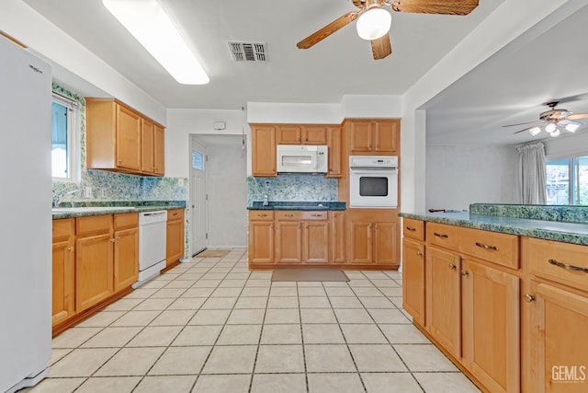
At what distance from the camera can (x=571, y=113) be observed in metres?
4.36

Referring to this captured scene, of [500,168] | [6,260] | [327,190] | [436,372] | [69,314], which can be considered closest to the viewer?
[6,260]

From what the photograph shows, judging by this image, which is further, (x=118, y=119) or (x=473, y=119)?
(x=473, y=119)

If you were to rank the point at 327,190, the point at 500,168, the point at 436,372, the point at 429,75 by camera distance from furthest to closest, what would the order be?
the point at 500,168
the point at 327,190
the point at 429,75
the point at 436,372

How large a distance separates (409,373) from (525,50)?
302 centimetres

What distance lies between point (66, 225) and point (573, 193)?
8.75m

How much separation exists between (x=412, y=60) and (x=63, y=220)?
11.3 feet

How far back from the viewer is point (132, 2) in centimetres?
187

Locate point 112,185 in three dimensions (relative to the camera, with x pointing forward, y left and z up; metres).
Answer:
(3.54, 2.44, 0.15)

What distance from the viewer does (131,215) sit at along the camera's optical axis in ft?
9.44

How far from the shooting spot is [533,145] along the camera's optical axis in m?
6.45

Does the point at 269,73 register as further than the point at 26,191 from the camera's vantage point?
Yes

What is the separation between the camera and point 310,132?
4.04 meters

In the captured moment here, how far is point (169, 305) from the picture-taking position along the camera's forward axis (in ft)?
8.30

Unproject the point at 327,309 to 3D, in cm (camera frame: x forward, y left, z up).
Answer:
(241, -31, -104)

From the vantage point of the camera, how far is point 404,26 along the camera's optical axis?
221 cm

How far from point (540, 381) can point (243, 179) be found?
16.7 feet

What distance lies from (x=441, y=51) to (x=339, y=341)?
277 cm

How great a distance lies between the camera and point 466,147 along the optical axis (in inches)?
279

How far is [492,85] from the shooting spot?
10.9 feet

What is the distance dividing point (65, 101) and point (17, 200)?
210cm

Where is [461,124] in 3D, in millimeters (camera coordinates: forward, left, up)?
(5168, -3297, 1409)

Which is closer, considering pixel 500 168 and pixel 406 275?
pixel 406 275
